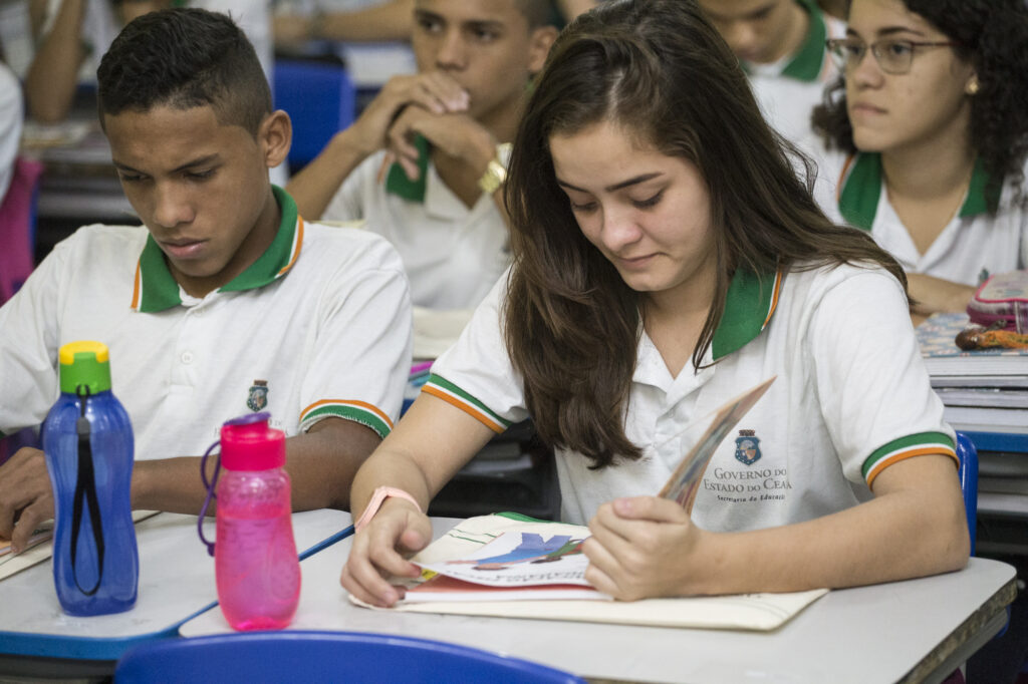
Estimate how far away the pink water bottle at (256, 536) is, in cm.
176.2
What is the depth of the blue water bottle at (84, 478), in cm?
184.2
